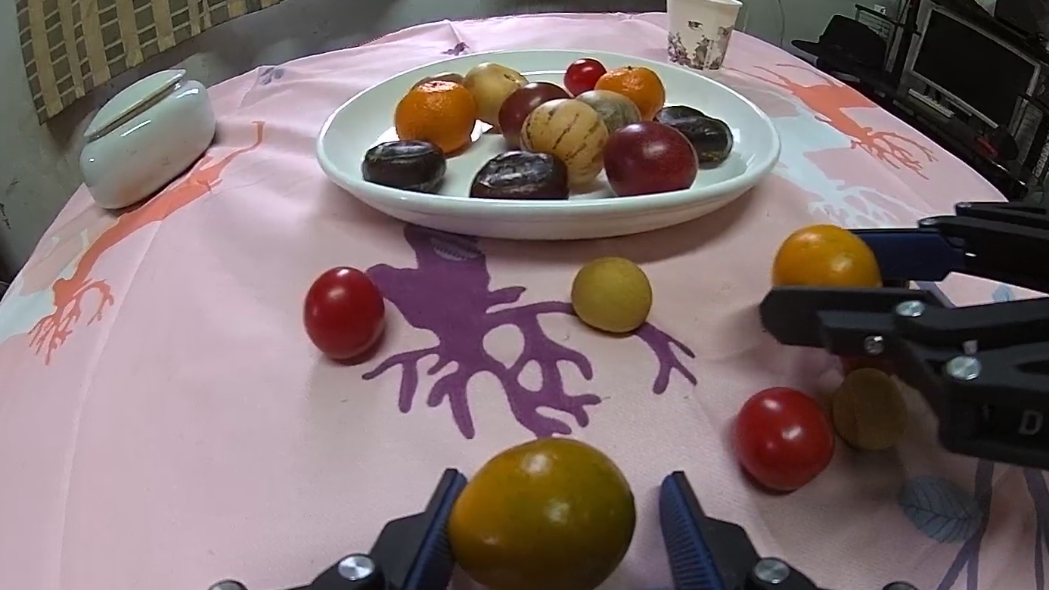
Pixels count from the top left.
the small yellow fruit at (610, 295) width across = 2.7 centimeters
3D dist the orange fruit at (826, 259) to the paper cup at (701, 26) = 33.9 centimeters
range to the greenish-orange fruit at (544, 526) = 8.8 centimeters
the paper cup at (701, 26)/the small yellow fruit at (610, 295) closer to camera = The small yellow fruit
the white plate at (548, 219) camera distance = 15.5 centimeters
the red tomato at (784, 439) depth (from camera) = 11.3 centimeters
